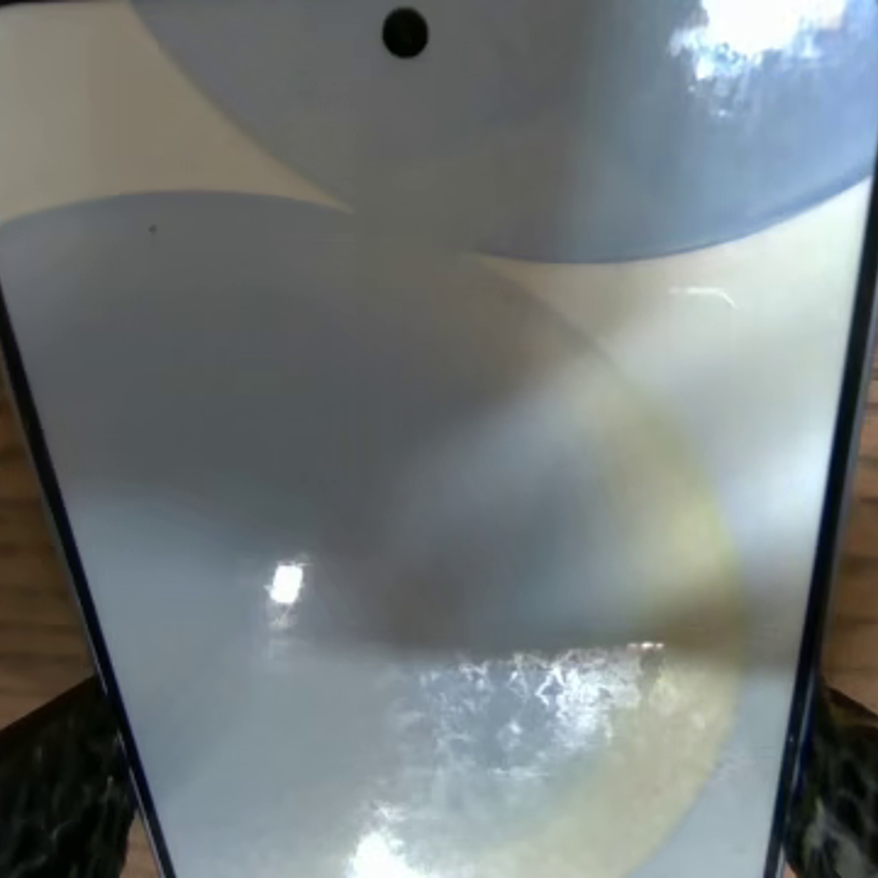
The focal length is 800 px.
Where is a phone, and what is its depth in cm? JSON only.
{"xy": [430, 257], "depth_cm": 6.3}
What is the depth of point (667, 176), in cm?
5.9
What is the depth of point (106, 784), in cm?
8.6
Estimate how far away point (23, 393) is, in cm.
6.9
